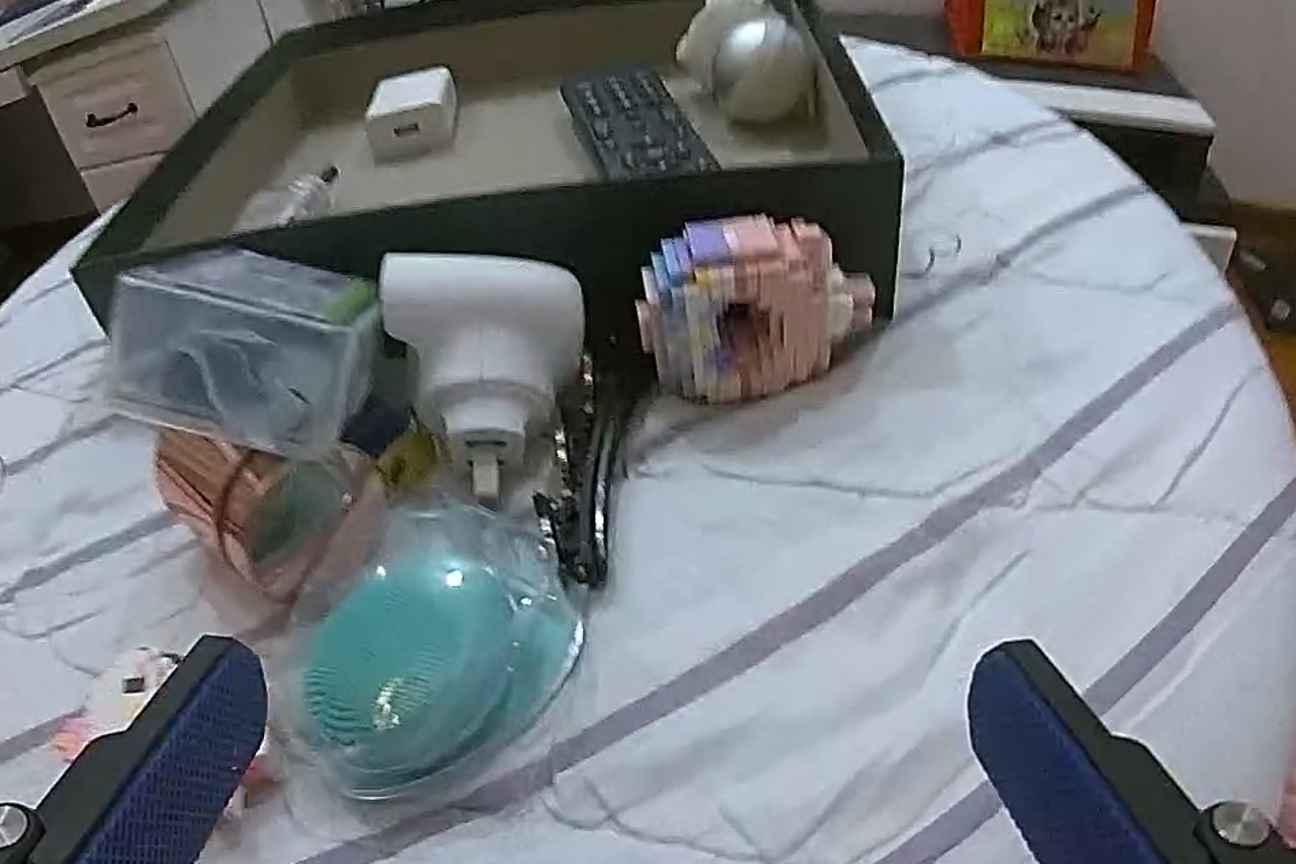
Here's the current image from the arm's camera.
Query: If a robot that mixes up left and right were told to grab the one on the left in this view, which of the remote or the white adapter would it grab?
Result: the remote
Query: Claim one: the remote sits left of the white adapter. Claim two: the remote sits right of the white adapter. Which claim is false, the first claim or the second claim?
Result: the first claim
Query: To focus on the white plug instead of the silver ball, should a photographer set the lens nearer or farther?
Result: nearer
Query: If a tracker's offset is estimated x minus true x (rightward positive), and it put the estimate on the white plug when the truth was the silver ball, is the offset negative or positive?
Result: negative
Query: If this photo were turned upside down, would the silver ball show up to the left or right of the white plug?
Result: left
